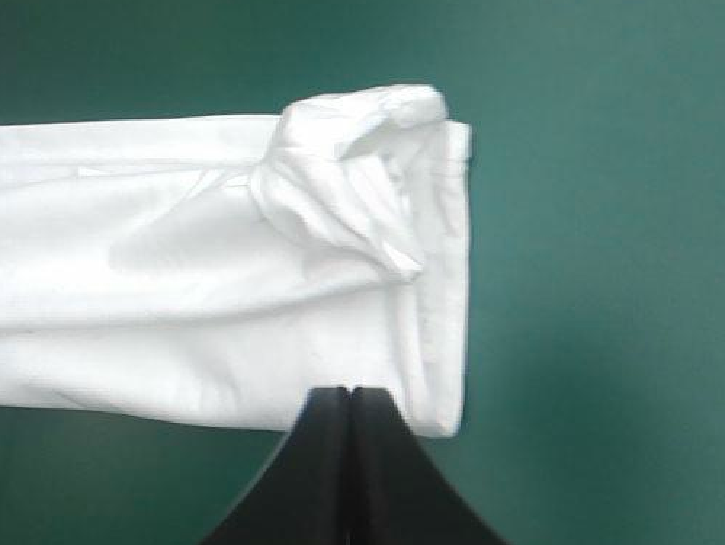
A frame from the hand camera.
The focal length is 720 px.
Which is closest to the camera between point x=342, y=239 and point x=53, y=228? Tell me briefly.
Point x=342, y=239, by the look of it.
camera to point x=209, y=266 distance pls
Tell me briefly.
Roughly 13.1 in.
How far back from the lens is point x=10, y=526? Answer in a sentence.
I'd estimate 14.0 in.
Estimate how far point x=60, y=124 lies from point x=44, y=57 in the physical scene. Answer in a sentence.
They're about 1.8 in apart.
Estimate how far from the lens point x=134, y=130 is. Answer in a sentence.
That's 13.9 in.
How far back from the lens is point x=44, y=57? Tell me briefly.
Close to 15.0 in.
